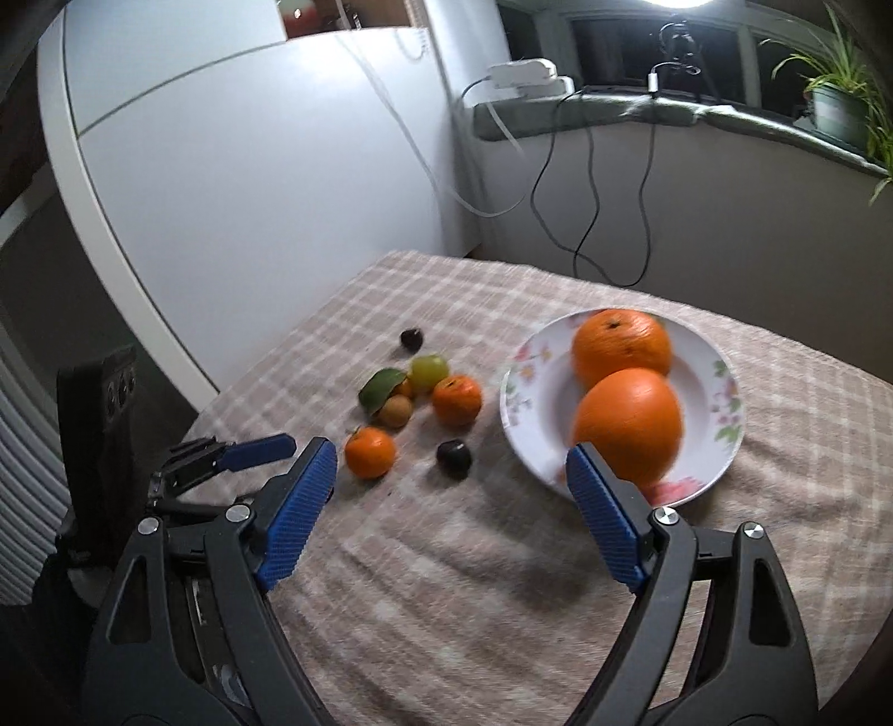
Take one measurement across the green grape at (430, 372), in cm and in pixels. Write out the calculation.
Actual size ≈ 3.4 cm
Endpoints: (409, 376), (449, 370)
Size in pixels = √((449 - 409)² + (376 - 370)²) = 40 px
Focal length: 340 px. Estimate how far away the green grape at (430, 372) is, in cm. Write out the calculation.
Depth = focal length · actual size / size in pixels = 340 · 3.4 / 40 = 28.9 cm
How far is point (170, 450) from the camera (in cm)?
18.0
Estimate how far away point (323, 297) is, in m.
0.497
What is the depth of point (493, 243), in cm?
74.8
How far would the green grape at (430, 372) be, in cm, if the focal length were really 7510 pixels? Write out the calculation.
Depth = focal length · actual size / size in pixels = 7510 · 3.4 / 40 = 638.4 cm
